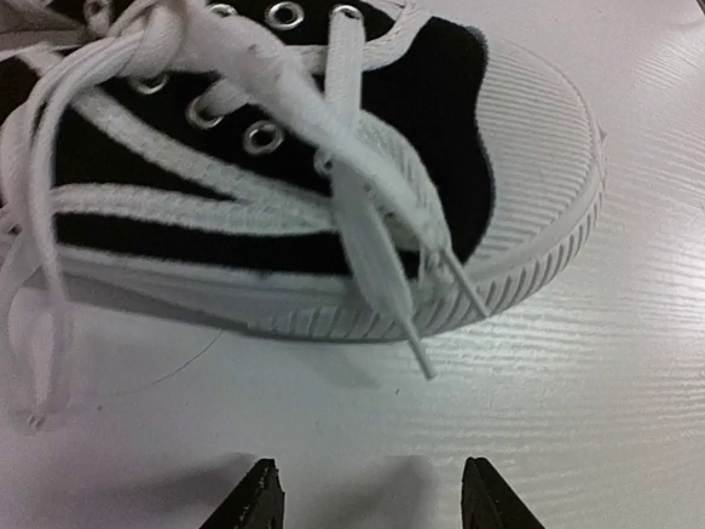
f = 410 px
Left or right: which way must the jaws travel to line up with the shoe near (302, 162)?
left
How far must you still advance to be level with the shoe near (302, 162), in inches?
about 0.8 inches
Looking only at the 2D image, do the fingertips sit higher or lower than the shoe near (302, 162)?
lower
